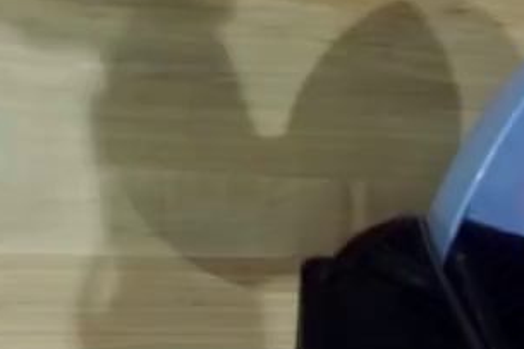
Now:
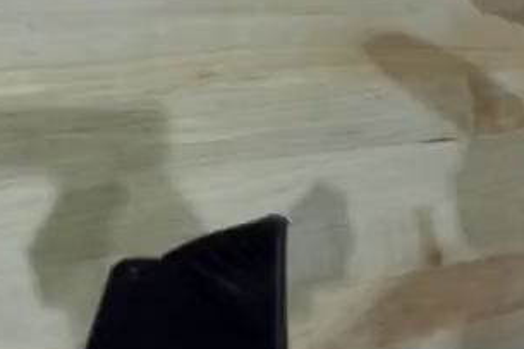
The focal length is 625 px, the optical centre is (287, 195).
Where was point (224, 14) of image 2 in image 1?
out of view
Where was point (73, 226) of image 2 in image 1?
[295, 137]
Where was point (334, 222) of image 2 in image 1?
out of view
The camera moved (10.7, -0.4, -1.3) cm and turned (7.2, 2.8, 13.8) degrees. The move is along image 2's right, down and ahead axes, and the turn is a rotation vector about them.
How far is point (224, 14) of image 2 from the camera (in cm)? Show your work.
In image 1: out of view, so can't triangulate
Depth ~ 39.3 cm
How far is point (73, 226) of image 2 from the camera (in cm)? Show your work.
In image 1: (295, 137)
Lens distortion: small
Without the rotation = (295, 137) rotated by (-7.2, -2.8, -13.8) degrees = (260, 218)
Disparity in x = 260 - 73 = 187 px
Pixels from centre = 260 - 287 = -27 px
Depth = (focal length * move right - pixels from centre * move ahead) / disparity = (625 * 10.7 - (-27) * (-1.3)) / 187 = (6687.5 - 35.1) / 187 = 6652.4 / 187 = 35.6 cm
